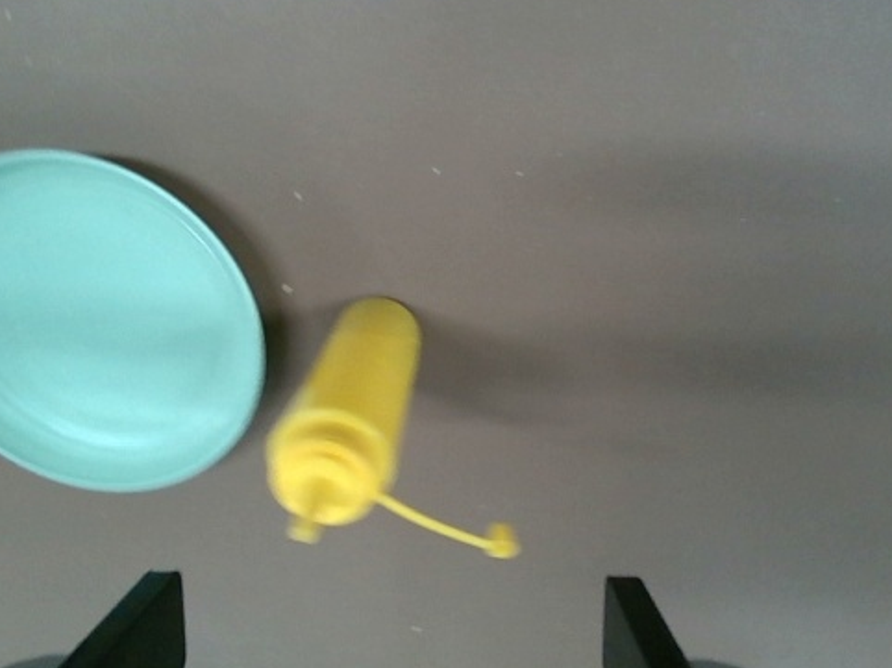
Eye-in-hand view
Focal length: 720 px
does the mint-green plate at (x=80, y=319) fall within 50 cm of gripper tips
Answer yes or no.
yes
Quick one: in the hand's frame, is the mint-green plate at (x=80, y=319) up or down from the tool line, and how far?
up by 3.8 cm
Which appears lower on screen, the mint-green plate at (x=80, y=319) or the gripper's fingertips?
the gripper's fingertips
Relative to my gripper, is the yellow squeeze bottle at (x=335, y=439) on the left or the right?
left
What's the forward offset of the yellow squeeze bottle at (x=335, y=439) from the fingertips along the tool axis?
10.3 cm
